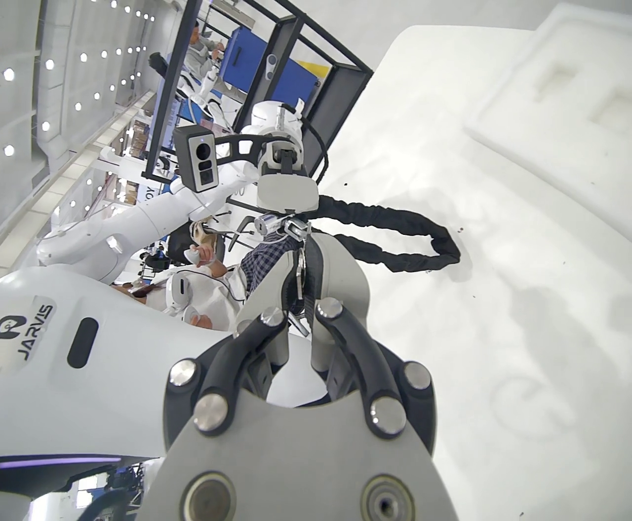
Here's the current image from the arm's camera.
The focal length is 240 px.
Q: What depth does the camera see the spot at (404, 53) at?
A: ~21.0 in.
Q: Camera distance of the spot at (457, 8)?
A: ~42.6 in.
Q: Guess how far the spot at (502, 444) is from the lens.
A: ~10.7 in.
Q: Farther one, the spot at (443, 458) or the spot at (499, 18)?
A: The spot at (499, 18).
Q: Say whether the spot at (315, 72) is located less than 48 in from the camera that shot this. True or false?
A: False.
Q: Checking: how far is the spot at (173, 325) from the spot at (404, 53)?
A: ~30.5 in.
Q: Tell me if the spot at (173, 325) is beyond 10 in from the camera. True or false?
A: True.
